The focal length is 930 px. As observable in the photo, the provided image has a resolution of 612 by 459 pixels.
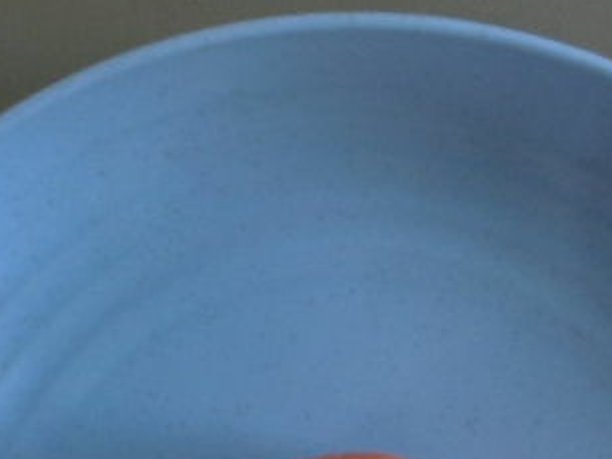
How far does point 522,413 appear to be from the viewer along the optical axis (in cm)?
18.1

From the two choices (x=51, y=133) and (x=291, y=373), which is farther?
(x=291, y=373)

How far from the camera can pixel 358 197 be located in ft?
0.58

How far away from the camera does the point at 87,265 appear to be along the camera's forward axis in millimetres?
179

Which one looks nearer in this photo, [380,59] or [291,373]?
[380,59]

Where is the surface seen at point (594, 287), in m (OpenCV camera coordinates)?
(0.054, 0.011, 0.176)

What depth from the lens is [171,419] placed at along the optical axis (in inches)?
7.29

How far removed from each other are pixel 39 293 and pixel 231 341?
0.04 meters

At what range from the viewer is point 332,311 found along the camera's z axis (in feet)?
0.60

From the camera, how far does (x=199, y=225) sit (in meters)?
0.18

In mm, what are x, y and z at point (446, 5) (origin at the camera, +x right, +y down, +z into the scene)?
(28, -45, 184)

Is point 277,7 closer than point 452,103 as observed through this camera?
No

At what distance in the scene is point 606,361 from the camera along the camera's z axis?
17.8 centimetres

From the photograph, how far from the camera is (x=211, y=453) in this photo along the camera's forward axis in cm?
18.5

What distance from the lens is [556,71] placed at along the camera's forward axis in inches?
6.01

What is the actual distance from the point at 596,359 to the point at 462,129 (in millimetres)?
52

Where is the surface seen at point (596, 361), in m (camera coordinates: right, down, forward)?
(0.055, 0.025, 0.178)

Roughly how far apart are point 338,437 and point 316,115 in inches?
2.49

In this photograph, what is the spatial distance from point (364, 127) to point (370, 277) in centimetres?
3.1

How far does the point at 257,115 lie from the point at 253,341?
0.150 ft
